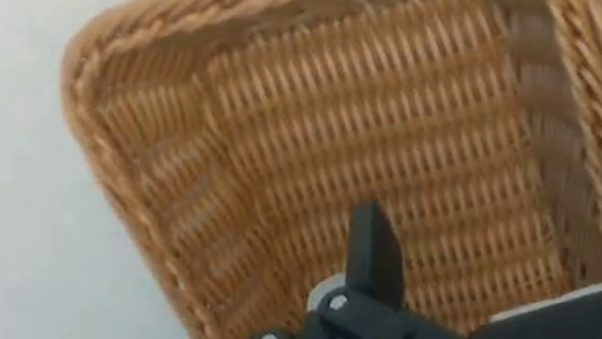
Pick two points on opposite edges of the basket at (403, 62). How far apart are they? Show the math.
Actual span ≈ 19.3 cm
Edge pixels: (124, 220), (597, 71)
Span in pixels = √((597 - 124)² + (220 - 71)²) = 496 px
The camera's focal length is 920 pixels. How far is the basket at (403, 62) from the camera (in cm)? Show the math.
Distance = focal length · actual span / span in pixels = 920 · 19.3 / 496 = 35.8 cm
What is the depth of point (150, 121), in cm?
37.1
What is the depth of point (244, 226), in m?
0.422
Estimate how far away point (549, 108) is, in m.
0.369
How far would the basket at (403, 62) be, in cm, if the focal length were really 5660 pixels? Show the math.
Distance = focal length · actual span / span in pixels = 5660 · 19.3 / 496 = 220.2 cm
